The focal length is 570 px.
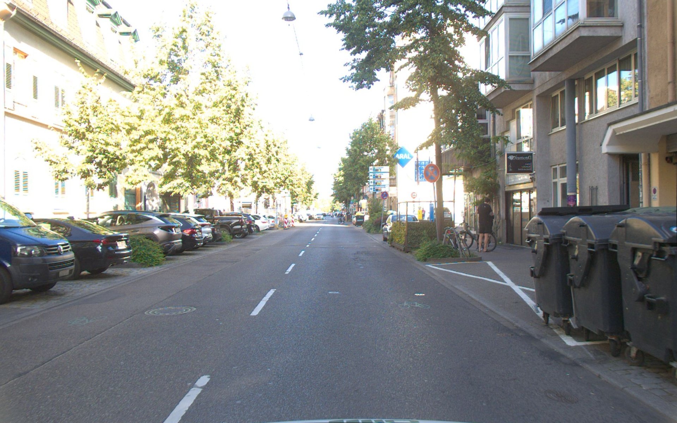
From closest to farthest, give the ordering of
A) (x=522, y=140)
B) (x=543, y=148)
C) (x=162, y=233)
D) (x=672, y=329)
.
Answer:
1. (x=672, y=329)
2. (x=162, y=233)
3. (x=543, y=148)
4. (x=522, y=140)

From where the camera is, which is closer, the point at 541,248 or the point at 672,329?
the point at 672,329

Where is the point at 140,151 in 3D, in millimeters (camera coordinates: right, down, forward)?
(-10270, -2738, 28730)

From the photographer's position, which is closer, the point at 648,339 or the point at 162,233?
the point at 648,339

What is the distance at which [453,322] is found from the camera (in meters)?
8.07

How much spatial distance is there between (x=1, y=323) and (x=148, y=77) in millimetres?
23442

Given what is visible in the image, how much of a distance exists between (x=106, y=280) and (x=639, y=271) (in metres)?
12.0

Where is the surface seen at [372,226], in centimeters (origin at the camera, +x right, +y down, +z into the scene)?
(223, 140, 4442)

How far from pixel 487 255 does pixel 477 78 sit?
5.57 m

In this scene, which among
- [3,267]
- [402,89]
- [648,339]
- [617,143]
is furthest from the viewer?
[402,89]

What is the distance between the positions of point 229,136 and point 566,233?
945 inches

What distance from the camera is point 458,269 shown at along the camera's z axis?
1503cm

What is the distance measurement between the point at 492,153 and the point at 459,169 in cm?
183

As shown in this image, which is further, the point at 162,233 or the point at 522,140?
the point at 522,140

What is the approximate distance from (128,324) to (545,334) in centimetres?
564

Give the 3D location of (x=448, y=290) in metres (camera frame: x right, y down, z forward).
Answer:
(2.11, 1.59, 11.45)

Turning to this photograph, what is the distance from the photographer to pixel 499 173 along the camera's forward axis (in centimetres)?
2557

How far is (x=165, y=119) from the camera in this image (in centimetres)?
2839

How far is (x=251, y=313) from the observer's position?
28.0 ft

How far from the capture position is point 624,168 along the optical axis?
16571 millimetres

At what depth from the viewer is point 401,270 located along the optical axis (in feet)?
50.4

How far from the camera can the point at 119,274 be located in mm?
14786

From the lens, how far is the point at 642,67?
1364cm
